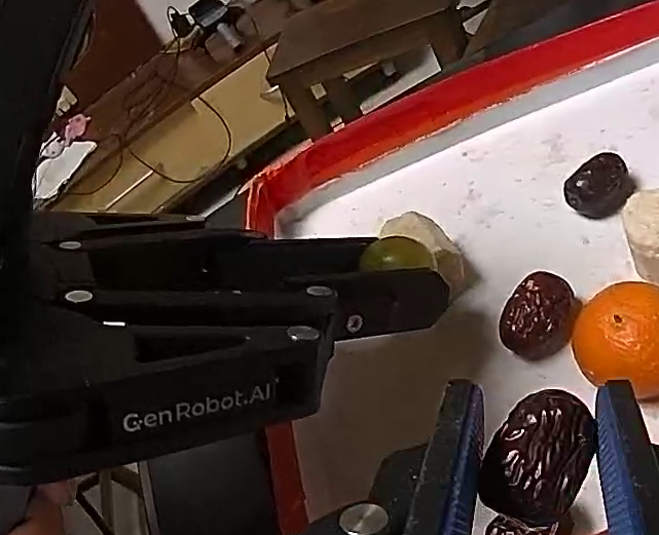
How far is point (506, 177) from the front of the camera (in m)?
0.264

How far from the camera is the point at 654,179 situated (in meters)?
0.224

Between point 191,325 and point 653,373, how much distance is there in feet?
0.406

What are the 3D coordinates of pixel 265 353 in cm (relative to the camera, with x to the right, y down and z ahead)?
(-1.3, 1.7, 12.5)

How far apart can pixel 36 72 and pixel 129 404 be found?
61 millimetres

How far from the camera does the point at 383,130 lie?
0.950 ft

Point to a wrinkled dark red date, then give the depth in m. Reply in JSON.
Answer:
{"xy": [539, 455], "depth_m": 0.107}

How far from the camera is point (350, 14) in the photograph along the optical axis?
3.850ft

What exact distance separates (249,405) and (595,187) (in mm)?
159

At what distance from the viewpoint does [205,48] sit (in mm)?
1782

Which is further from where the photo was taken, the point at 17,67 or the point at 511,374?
the point at 511,374

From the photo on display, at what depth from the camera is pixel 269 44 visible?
1.602 m

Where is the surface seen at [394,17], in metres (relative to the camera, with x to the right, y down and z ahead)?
(0.099, -0.447, 1.078)

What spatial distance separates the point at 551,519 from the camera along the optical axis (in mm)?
107

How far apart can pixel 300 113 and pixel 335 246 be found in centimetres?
103.5

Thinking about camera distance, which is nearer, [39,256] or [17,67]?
[17,67]

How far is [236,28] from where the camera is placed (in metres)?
1.731

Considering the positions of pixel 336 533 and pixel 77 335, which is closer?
pixel 336 533
